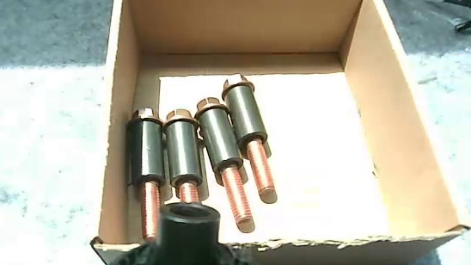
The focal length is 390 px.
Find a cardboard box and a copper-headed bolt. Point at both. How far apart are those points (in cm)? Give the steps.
Cardboard box: pixel (366, 197), depth ≈ 21.5 cm
Copper-headed bolt: pixel (239, 89), depth ≈ 22.8 cm
Offset in the image plane ≈ 9.4 cm
Depth offset = 22.8 − 21.5 = 1.3 cm
Distance = √(offset in the image plane² + depth offset²) = √(9.4² + 1.3²) = 9.5 cm
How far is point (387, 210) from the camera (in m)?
0.210
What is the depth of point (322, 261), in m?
0.180
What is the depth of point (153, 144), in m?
0.209
